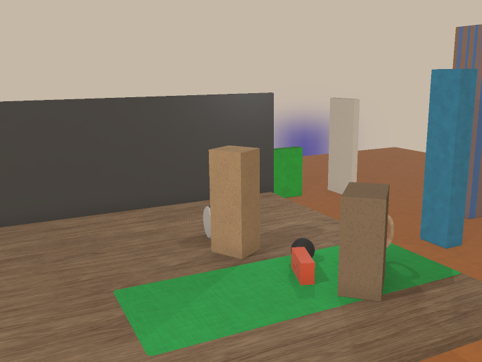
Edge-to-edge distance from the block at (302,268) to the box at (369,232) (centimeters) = 5.2
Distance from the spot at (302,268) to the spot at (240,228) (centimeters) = 19.4
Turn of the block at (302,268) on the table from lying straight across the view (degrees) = 84
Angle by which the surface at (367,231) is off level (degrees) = 90
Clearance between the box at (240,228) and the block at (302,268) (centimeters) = 11.8
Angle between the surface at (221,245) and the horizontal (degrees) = 90
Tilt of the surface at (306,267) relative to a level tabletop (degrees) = 90
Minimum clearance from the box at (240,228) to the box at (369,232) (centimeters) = 22.5
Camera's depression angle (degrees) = 12
